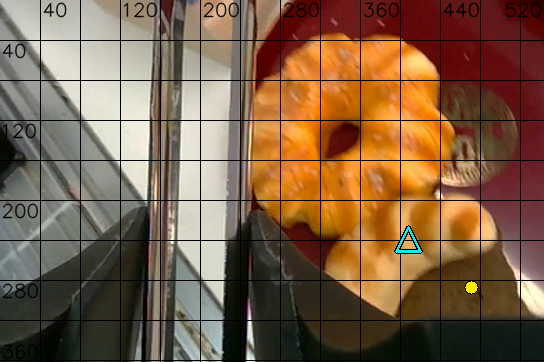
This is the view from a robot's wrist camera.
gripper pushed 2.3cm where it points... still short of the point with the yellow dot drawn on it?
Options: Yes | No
Yes
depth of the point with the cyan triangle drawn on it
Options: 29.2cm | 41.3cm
29.2cm
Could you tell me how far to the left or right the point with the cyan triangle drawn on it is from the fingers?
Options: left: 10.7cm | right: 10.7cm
right: 10.7cm
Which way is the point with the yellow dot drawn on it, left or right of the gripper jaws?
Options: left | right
right
